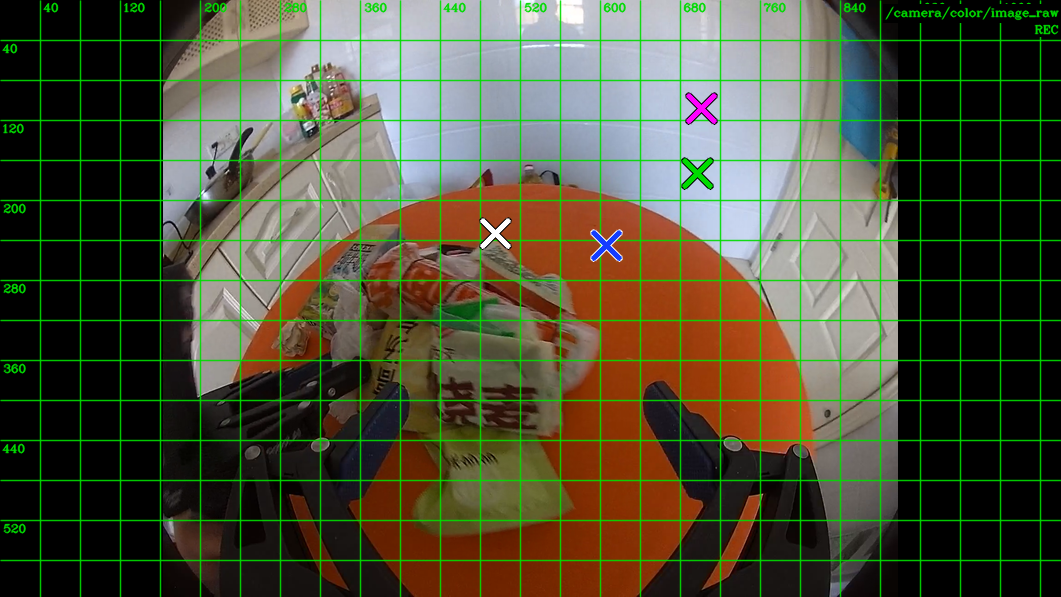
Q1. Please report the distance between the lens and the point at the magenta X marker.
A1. Approximately 68.4 cm.

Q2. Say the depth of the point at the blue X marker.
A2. That's 25.2 cm.

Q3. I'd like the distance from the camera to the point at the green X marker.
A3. Approximately 89.5 cm.

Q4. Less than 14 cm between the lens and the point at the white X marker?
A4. no

